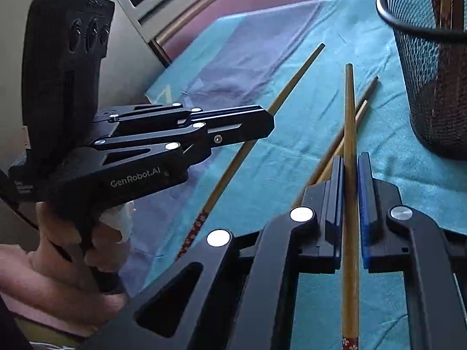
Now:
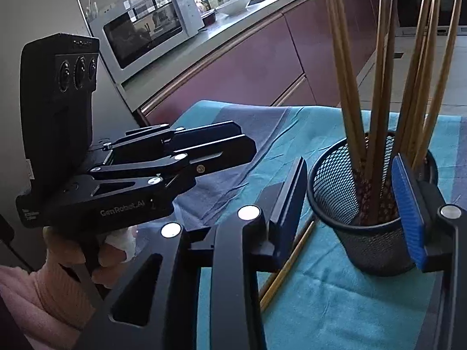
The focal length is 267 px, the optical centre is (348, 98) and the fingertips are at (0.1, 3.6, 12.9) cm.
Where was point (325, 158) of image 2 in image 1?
out of view
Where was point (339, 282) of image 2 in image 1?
[410, 174]
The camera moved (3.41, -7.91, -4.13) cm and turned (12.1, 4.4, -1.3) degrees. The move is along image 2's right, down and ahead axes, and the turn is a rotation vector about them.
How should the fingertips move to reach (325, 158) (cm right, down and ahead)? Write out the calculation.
Match in image 1: out of view, so can't triangulate
Estimated depth ≈ 19.8 cm
Right of the camera ≈ -1.7 cm
Down from the camera ≈ 4.6 cm
Offset = (right, down, depth) - fingertips = (-1.7, 4.6, 19.8) - (0.1, 3.6, 12.9) = (-1.8, 1.0, 6.9) cm
Would closing now pinch that exact spot? no
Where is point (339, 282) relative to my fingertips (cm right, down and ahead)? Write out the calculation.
Match in image 1: (410, 174)
Lens distortion: too large to triangulate
Estimated depth ≈ 19.2 cm
Right of the camera ≈ -0.8 cm
Down from the camera ≈ 16.1 cm
Offset = (right, down, depth) - fingertips = (-0.8, 16.1, 19.2) - (0.1, 3.6, 12.9) = (-0.9, 12.5, 6.3) cm
Would closing now pinch that exact spot? no
